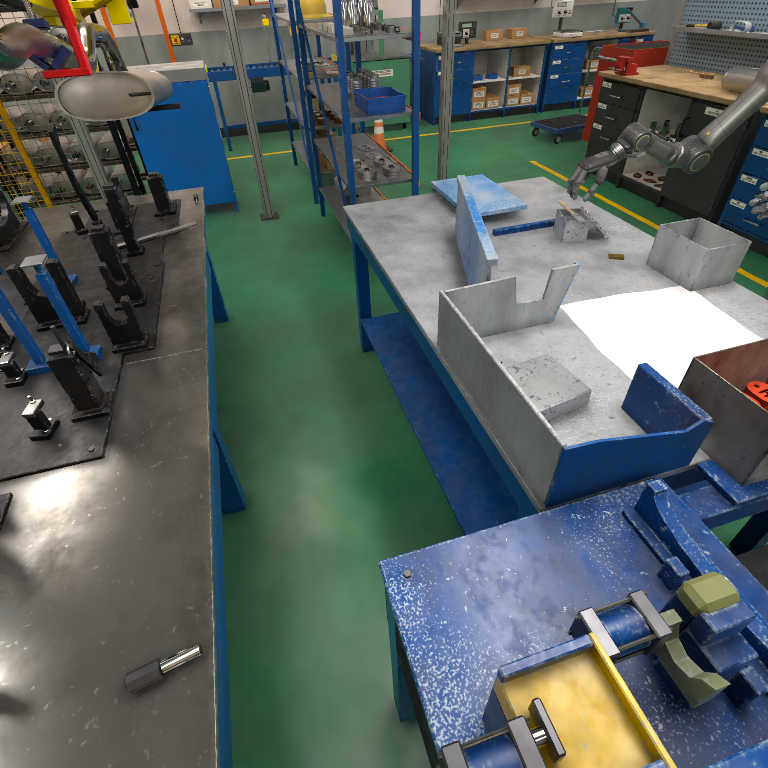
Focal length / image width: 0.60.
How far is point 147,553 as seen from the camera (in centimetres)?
89.5

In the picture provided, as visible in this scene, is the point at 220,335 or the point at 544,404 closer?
the point at 544,404

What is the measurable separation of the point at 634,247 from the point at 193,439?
1622 millimetres

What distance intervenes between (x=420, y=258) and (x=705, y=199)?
303.3cm

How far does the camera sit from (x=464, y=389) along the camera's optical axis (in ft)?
3.829

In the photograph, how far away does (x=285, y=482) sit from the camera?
6.364 ft

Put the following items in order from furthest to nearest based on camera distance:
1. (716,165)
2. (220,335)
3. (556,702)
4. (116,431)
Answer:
(716,165), (220,335), (116,431), (556,702)

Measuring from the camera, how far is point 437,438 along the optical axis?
1.796 metres

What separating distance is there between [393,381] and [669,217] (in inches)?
124.27

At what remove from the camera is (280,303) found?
301.9 cm

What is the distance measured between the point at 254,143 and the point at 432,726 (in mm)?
4036

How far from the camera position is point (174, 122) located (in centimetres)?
368.5

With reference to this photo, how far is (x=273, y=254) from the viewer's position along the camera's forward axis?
356.5 centimetres

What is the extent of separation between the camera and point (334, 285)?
3169mm

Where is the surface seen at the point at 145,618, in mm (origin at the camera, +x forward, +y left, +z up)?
(803, 408, -402)

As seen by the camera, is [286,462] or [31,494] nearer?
[31,494]

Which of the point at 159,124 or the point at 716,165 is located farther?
the point at 159,124

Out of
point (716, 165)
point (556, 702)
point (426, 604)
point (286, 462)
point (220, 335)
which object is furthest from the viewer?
point (716, 165)

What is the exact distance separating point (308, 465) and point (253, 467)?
0.236 meters

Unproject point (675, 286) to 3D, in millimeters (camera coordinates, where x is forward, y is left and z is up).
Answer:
(1496, -930, 311)

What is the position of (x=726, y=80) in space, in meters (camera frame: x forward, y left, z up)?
(3.295, -2.407, 2.133)

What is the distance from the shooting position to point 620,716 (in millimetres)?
491

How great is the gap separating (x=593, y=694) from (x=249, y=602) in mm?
1321
